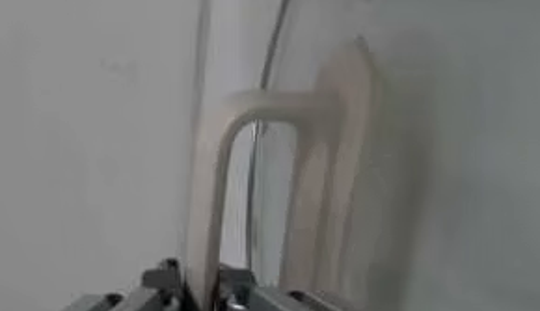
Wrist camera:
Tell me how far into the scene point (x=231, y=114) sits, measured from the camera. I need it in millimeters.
Close to 212 mm.
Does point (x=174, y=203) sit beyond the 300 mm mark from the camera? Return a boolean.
true
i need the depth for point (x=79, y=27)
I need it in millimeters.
The camera is 453 mm from point (x=79, y=27).
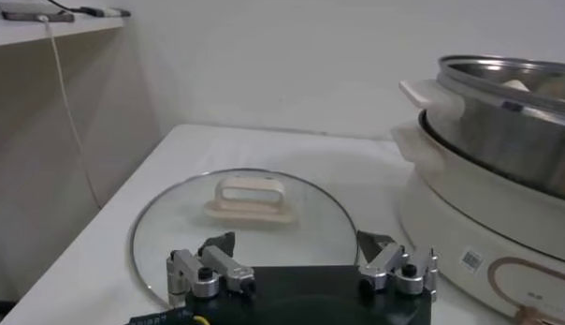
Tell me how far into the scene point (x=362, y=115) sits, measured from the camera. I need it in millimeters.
Close to 677 mm.
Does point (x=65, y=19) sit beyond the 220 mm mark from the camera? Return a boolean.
true
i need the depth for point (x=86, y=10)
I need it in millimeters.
The camera is 528 mm from point (x=86, y=10).
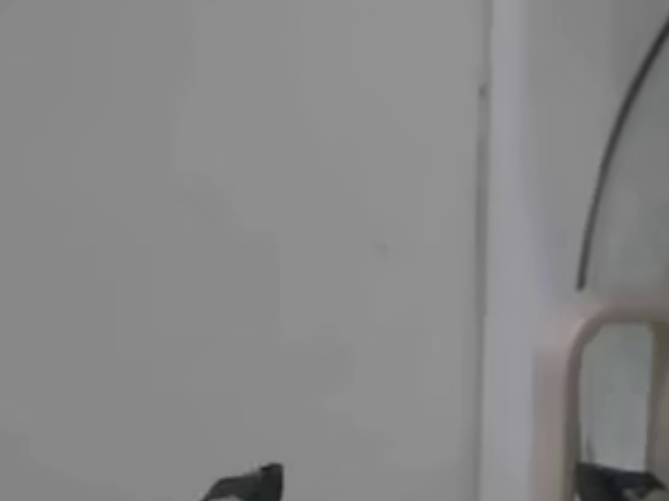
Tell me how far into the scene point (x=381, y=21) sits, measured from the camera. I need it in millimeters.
Close to 497 mm.
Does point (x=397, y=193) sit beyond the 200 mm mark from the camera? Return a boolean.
true
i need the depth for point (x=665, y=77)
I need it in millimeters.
The camera is 245 mm from point (x=665, y=77).
